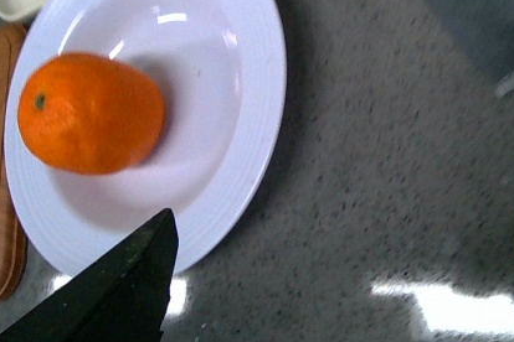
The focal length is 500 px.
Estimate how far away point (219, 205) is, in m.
0.257
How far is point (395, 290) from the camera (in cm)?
23.9
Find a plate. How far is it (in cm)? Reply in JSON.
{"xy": [248, 56], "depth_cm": 27.1}
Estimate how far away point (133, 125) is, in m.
0.279
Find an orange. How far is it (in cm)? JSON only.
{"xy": [91, 114], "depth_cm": 26.2}
